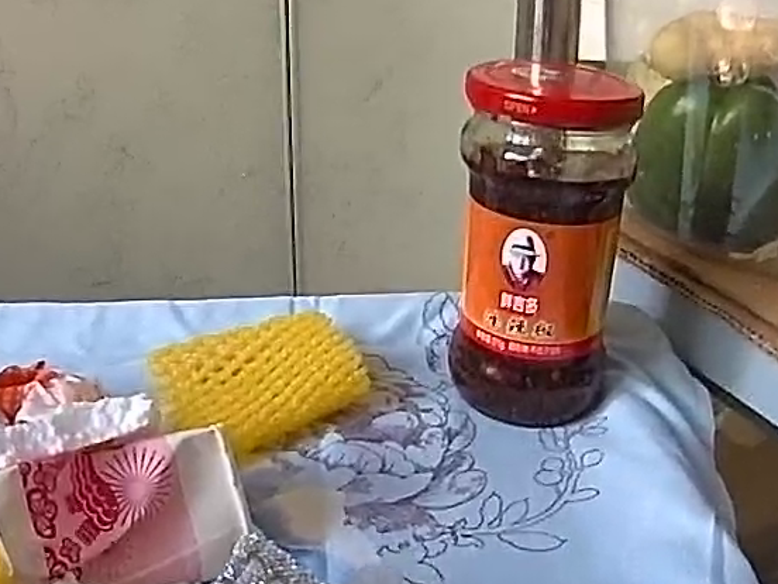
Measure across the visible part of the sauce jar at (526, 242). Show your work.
True size ≈ 5.6 cm
Edges: (466, 236), (615, 252)
Size in the image = √((615 − 466)² + (252 − 236)²) = 150 px
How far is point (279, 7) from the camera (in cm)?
83.5
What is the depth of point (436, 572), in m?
0.278
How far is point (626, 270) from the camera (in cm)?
43.4
